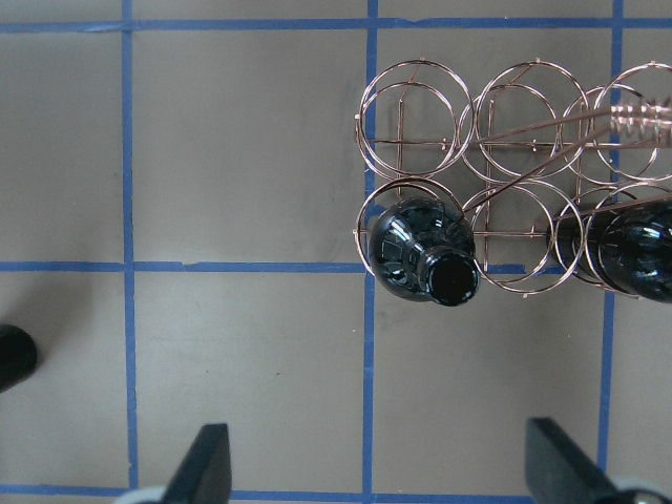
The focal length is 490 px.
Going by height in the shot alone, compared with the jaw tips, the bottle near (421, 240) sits higher.
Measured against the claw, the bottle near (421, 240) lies right.
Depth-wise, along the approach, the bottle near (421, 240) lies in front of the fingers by 136 millimeters.
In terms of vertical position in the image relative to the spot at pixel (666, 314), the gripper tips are further down.
